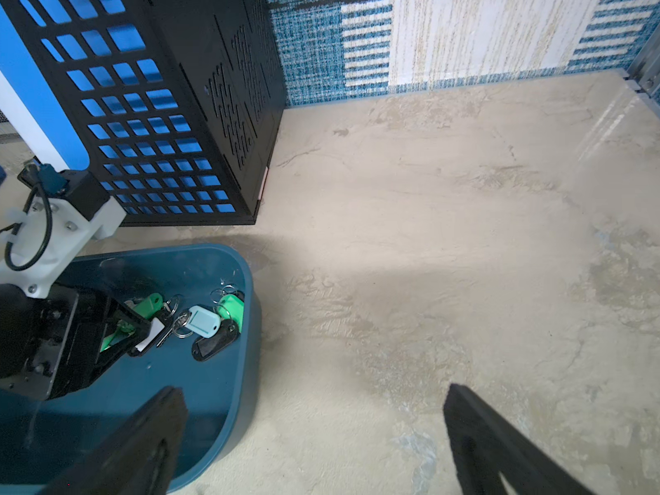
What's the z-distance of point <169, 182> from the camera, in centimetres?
Roughly 29.3 centimetres
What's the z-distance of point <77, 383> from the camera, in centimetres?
Roughly 17.9 centimetres
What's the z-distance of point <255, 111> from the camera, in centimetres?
Roughly 33.7 centimetres
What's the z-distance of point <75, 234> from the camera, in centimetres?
Roughly 19.5 centimetres
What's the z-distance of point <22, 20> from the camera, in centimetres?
Roughly 17.5 centimetres
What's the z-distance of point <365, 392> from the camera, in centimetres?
Roughly 23.5 centimetres
